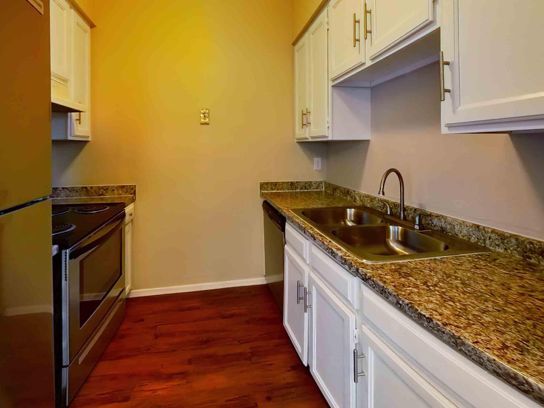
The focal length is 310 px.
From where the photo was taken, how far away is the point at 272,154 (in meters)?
2.98

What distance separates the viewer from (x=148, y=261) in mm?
2798

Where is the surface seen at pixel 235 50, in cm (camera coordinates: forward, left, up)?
(283, 34, 140)

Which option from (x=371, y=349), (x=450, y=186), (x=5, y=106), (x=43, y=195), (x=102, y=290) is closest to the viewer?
(x=5, y=106)

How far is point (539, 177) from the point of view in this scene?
1.12m

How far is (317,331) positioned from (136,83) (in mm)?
2438

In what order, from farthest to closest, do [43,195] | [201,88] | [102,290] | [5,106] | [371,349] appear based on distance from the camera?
[201,88]
[102,290]
[371,349]
[43,195]
[5,106]

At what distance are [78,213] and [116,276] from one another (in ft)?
1.70

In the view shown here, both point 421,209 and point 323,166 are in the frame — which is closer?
point 421,209

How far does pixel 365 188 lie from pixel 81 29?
2.49 metres

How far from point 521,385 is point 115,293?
227 centimetres

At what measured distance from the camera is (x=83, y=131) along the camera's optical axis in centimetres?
241

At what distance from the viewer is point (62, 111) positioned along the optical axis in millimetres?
2194

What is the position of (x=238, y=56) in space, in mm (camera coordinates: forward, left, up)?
(2837, 309, 1349)

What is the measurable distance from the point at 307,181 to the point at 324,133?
33.0 inches

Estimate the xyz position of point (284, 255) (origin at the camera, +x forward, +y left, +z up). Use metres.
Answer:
(2.12, -0.08, -0.35)

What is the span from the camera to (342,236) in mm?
1672

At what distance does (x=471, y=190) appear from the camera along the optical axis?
4.54 ft

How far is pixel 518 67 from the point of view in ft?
2.63

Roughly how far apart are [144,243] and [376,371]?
2.32m

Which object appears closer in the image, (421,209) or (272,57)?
(421,209)

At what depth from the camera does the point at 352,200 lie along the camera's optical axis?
250cm
